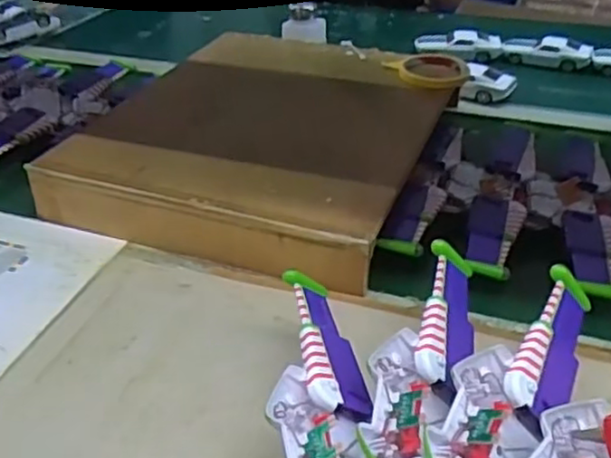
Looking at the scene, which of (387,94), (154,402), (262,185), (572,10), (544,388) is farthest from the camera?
(572,10)

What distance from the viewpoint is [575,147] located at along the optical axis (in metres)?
0.792

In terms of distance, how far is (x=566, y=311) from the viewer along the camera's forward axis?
1.568 feet

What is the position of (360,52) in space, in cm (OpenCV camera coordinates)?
(7.6, -24.1, 94.1)

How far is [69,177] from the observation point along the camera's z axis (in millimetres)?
660

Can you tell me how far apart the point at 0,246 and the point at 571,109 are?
74.2 cm

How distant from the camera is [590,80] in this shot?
1.017 meters

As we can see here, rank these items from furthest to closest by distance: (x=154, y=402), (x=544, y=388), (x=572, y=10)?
(x=572, y=10) → (x=154, y=402) → (x=544, y=388)

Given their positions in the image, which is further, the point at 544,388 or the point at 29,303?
the point at 29,303

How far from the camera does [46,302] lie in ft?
1.964

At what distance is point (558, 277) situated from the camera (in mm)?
491

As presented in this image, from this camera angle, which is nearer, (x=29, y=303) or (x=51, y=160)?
(x=29, y=303)

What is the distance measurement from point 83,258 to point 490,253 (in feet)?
1.249

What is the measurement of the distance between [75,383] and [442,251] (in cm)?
29.5

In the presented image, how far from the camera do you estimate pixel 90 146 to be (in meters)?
0.705

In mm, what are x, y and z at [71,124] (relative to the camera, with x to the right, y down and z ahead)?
(-295, -132, 857)

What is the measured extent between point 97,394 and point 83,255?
185 mm

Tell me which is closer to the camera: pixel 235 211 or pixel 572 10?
pixel 235 211

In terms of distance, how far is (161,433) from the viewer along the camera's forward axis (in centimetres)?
48.0

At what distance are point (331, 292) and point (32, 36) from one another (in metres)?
0.870

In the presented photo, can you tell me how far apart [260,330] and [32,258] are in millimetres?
246

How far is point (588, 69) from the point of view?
1039 mm

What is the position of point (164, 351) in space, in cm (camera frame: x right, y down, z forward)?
(-11.3, 9.8, 54.5)
